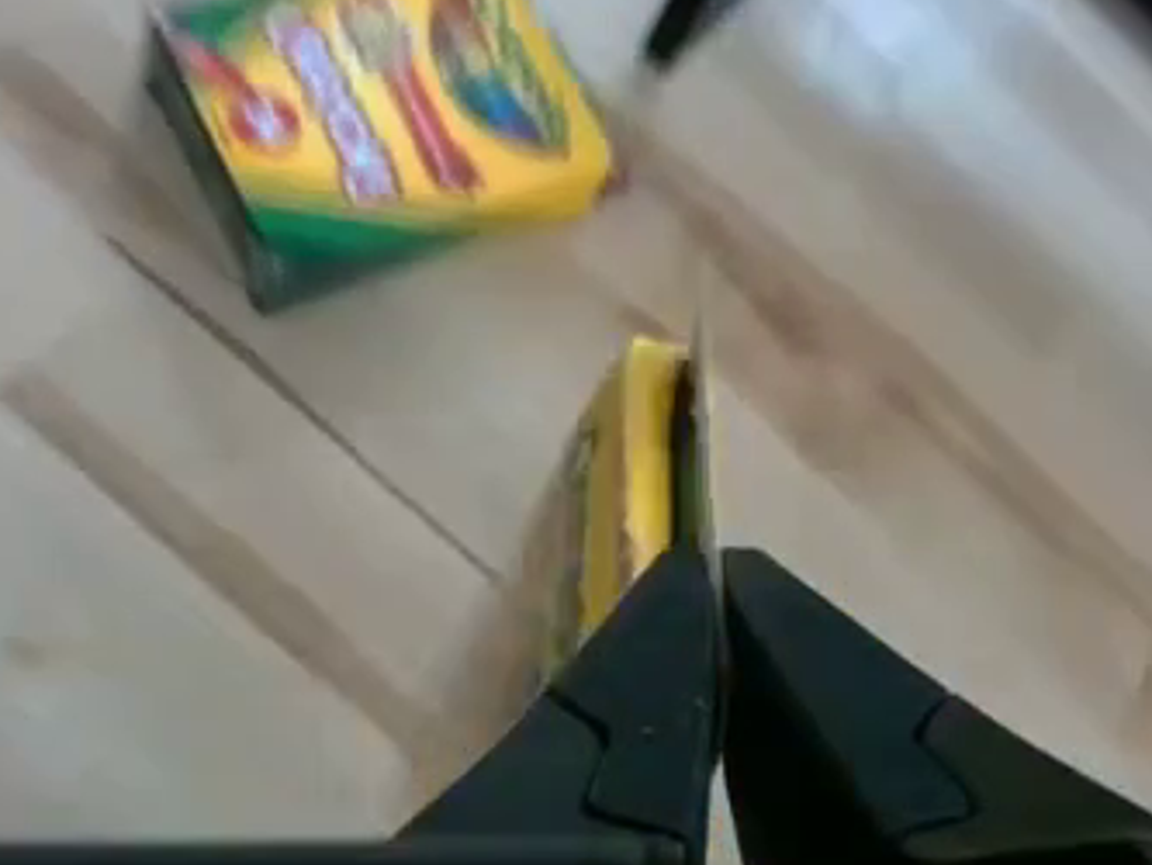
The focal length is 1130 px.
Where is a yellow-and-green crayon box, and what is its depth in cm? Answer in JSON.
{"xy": [368, 95], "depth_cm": 28.9}
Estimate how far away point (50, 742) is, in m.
0.238
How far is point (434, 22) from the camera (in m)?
0.305
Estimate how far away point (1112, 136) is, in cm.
42.8
